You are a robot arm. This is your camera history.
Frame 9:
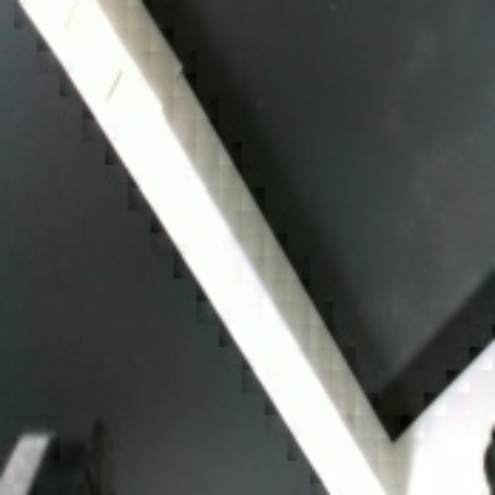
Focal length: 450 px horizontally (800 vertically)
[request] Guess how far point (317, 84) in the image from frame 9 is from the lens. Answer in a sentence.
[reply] It's 18.4 centimetres away.
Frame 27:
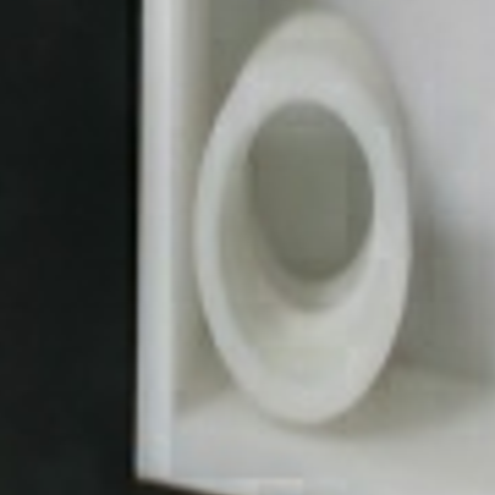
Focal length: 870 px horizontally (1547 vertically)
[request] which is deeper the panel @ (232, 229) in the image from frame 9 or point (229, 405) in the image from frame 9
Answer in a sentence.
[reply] Point (229, 405) in the image from frame 9 is the farther one.
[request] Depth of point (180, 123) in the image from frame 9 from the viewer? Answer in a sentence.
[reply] The depth is 17.4 centimetres.
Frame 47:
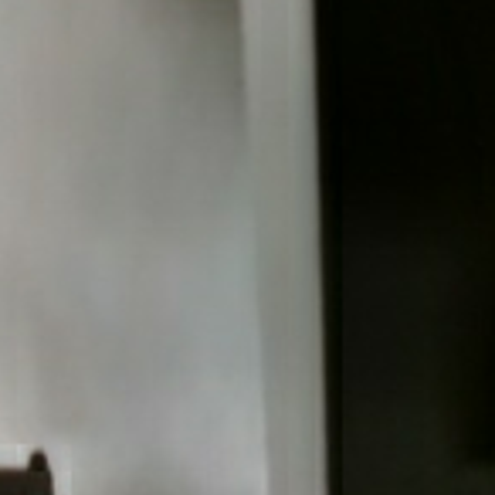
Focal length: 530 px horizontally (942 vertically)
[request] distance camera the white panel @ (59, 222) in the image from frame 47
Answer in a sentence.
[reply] The camera is 8.7 centimetres from the white panel @ (59, 222) in the image from frame 47.
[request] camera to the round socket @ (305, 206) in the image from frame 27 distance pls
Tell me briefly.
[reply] 15.3 centimetres or so.
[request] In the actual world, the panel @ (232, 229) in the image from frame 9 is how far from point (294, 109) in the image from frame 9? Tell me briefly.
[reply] 4.0 centimetres or so.
